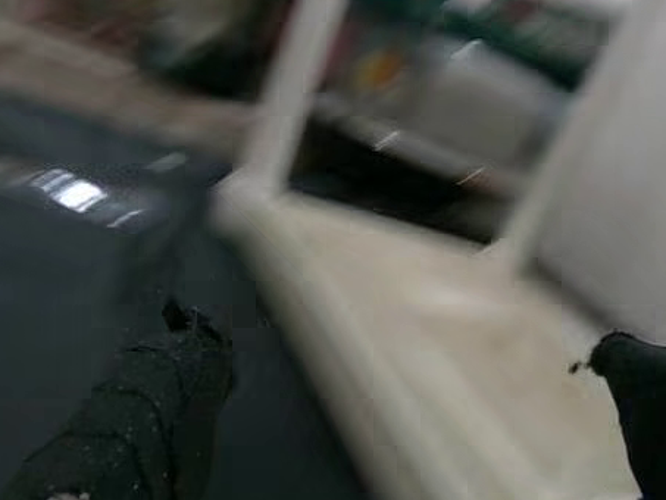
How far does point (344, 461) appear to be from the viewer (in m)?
0.32

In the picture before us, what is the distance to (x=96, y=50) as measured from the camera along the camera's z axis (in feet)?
3.20

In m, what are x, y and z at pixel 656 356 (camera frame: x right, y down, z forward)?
(0.049, 0.016, 0.087)

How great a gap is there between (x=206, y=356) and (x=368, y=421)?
281mm

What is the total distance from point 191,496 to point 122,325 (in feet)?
0.96

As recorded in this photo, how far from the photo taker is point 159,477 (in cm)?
7.1

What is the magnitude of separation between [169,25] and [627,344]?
1.01 m

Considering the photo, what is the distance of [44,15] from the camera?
0.94 metres

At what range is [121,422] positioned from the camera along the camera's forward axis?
0.222 feet

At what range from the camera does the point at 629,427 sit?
0.09 m

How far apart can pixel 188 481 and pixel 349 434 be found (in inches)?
10.72

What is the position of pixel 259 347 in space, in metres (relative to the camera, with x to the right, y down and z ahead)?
(-0.047, 0.063, 0.390)

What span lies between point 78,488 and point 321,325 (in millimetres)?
364

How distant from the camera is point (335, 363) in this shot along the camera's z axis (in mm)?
395

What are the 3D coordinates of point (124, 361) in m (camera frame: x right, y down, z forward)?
(-0.028, 0.015, 0.082)

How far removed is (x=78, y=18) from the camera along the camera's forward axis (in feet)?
3.12

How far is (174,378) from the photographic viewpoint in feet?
0.25

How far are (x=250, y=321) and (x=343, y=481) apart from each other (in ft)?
0.47
